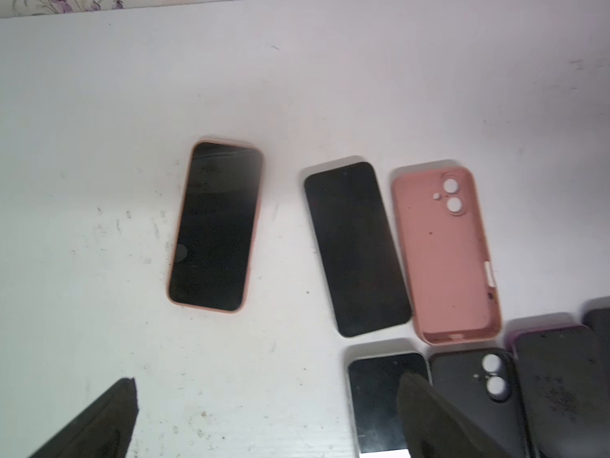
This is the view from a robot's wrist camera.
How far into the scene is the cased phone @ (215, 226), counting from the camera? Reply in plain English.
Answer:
The distance from the camera to the cased phone @ (215, 226) comes out to 25.7 centimetres.
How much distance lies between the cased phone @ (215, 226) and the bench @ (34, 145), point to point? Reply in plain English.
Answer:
The cased phone @ (215, 226) and the bench @ (34, 145) are 21.1 centimetres apart.
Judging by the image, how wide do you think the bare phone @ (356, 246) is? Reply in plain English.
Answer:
The real-world width of the bare phone @ (356, 246) is close to 6.9 centimetres.
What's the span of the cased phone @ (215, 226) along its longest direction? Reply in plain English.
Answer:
Physically, the cased phone @ (215, 226) is about 14.9 centimetres in length.
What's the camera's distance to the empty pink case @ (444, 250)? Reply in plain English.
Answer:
From the lens, the empty pink case @ (444, 250) is about 25.7 centimetres away.
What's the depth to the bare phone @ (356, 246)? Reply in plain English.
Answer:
The bare phone @ (356, 246) lies at roughly 25.3 centimetres from the camera.
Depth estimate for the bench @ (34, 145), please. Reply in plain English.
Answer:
The depth at the bench @ (34, 145) is 28.2 centimetres.
